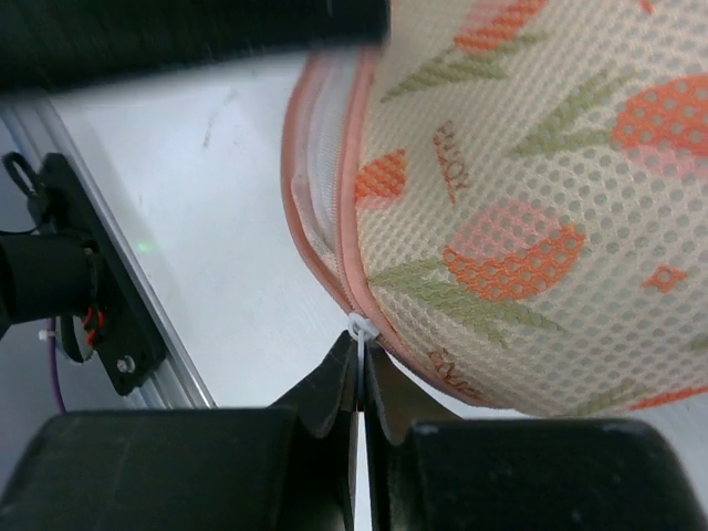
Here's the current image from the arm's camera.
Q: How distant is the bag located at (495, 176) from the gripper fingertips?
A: 7.1 cm
